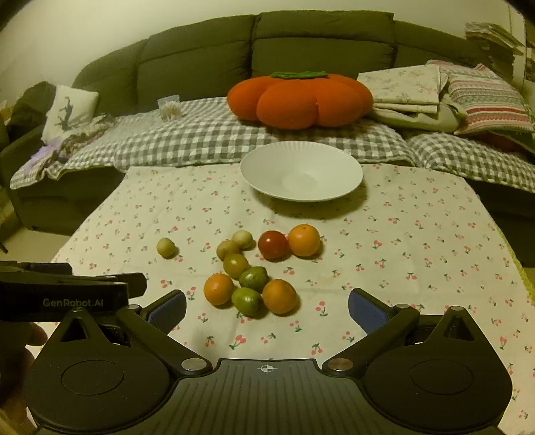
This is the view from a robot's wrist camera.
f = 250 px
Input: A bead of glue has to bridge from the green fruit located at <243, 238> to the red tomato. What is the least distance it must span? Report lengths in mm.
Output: 16 millimeters
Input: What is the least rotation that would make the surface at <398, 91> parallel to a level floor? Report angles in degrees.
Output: 30 degrees
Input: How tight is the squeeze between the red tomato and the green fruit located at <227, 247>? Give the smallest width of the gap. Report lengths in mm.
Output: 23 millimeters
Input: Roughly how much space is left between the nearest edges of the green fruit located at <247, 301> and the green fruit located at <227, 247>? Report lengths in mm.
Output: 59 millimeters
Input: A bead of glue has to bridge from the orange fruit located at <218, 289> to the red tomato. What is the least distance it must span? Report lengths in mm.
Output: 57 millimeters
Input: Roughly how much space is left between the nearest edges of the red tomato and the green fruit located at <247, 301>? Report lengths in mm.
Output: 60 millimeters
